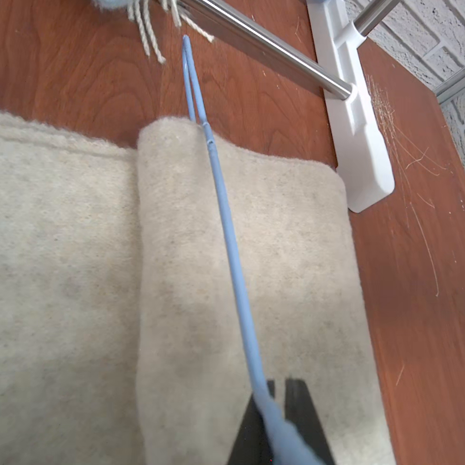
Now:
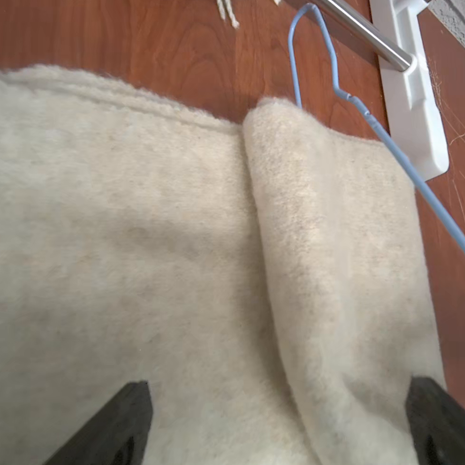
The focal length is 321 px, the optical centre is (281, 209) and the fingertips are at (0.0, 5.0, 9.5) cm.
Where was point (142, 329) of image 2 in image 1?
out of view
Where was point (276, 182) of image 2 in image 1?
[154, 196]
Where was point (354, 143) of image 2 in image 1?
[268, 161]
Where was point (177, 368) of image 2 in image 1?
[38, 424]
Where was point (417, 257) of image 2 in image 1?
[343, 277]
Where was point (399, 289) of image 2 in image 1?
[316, 312]
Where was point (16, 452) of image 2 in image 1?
out of view
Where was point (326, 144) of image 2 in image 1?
[231, 161]
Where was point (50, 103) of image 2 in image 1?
out of view
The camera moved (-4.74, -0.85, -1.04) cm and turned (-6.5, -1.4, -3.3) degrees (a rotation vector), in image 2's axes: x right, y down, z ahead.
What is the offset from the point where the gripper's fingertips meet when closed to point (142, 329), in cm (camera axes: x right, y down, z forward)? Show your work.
Same point in image 1: out of view, so can't triangulate
Depth by eye ≈ 13.7 cm
Right of the camera ≈ -5.9 cm
Down from the camera ≈ 4.8 cm
From the fingertips = (right, down, depth) - fingertips = (-5.9, 4.8, 13.7) - (0.0, 5.0, 9.5) = (-5.9, -0.2, 4.2) cm
Between the fingers? no
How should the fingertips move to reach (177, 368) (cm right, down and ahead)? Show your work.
Same point in image 1: (38, 424)
Lens distortion: small
Without the rotation = (38, 424) rotated by (6.5, 1.4, 3.3) degrees = (55, 359)
Parallax in x = 55 - 177 = -122 px
Pixels from centre = 55 - 281 = -226 px
Depth = (focal length · move right - pixels from centre · move ahead) / parallax = (321 · (-4.74) - (-226) · (-1.04)) / (-122) = (-1521.54 - 235.04) / (-122) = -1756.58 / (-122) = 14.4 cm
Right of the camera ≈ -4.7 cm
Down from the camera ≈ 6.7 cm
From the fingertips = (right, down, depth) - fingertips = (-4.7, 6.7, 14.4) - (0.0, 5.0, 9.5) = (-4.7, 1.7, 4.9) cm
Between the fingers? no
